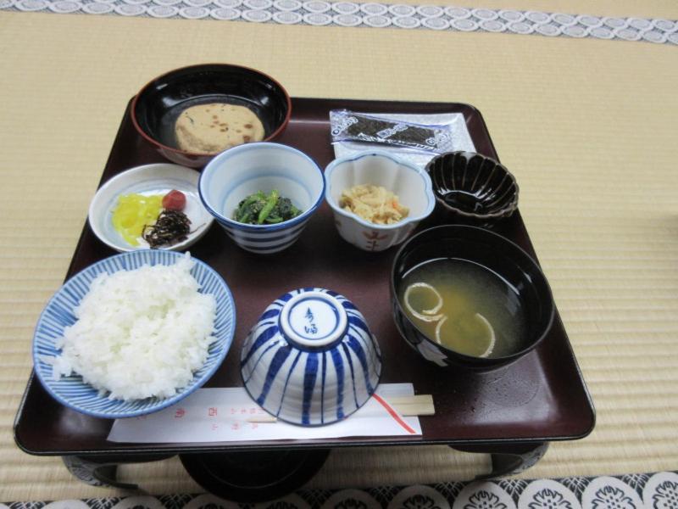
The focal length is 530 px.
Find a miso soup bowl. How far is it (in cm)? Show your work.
Location: (491, 260)
Edges: (394, 262), (553, 315)
Span in pixels = sqrt((553 - 394)^2 + (315 - 262)^2) = 168 px
Actual span ≈ 11.5 cm
Distance = focal length * actual span / span in pixels = 530 * 11.5 / 168 = 36.3 cm
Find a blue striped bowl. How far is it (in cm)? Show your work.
Location: (65, 317)
Edges: (35, 368), (231, 297)
Span in pixels = sqrt((231 - 35)^2 + (368 - 297)^2) = 208 px
Actual span ≈ 13.1 cm
Distance = focal length * actual span / span in pixels = 530 * 13.1 / 208 = 33.4 cm
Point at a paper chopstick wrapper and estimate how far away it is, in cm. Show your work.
Location: (245, 416)
Edges: (113, 427), (430, 409)
Span in pixels = sqrt((430 - 113)^2 + (427 - 409)^2) = 318 px
Actual span ≈ 19.7 cm
Distance = focal length * actual span / span in pixels = 530 * 19.7 / 318 = 32.8 cm
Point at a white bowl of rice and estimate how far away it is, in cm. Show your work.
Location: (133, 333)
Edges: (36, 374), (230, 294)
Span in pixels = sqrt((230 - 36)^2 + (374 - 294)^2) = 210 px
Actual span ≈ 13.0 cm
Distance = focal length * actual span / span in pixels = 530 * 13.0 / 210 = 32.8 cm
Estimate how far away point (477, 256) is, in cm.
38.5
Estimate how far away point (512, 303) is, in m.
0.371
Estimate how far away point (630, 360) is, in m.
0.487
